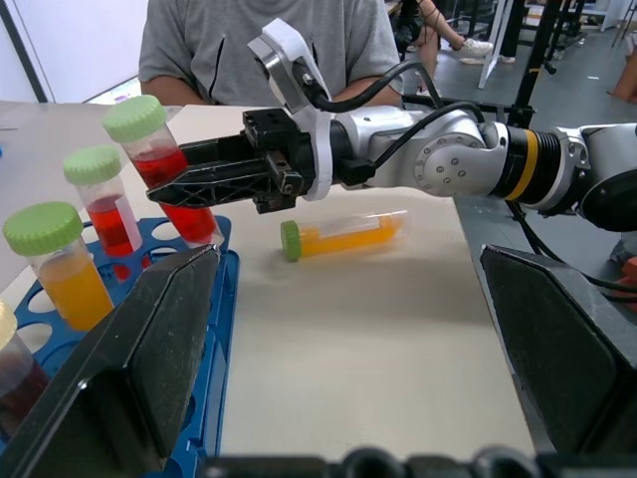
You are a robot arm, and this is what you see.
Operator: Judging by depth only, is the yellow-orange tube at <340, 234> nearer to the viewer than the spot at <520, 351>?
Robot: No.
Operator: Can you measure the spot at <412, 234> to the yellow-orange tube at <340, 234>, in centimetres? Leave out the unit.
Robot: 7.5
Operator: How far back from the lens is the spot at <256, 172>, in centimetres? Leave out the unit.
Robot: 24.9
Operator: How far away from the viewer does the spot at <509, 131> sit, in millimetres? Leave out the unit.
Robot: 286
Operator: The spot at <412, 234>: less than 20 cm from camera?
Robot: No.
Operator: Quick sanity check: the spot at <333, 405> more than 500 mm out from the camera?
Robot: No.
